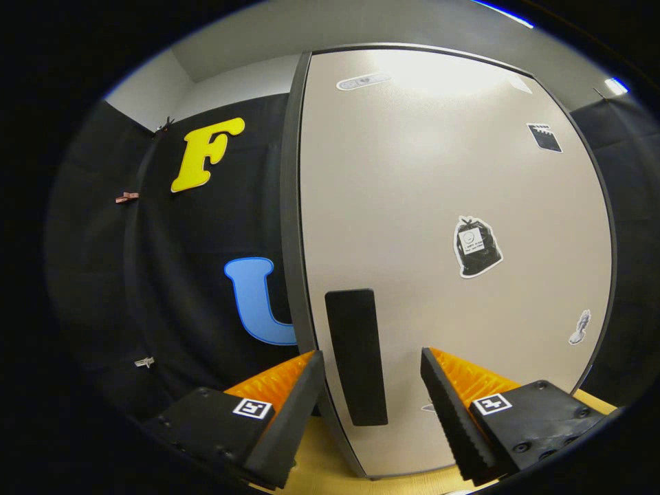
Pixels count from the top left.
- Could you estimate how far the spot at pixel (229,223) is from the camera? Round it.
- around 62 cm
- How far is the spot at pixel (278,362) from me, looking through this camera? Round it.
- around 58 cm
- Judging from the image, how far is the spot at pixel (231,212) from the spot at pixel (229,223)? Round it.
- around 4 cm
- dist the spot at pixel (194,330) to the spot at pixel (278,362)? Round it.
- around 29 cm
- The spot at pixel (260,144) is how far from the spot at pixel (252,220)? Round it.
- around 29 cm
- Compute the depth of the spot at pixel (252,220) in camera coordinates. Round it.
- around 62 cm
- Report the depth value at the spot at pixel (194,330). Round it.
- around 57 cm
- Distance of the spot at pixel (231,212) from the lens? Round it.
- around 62 cm
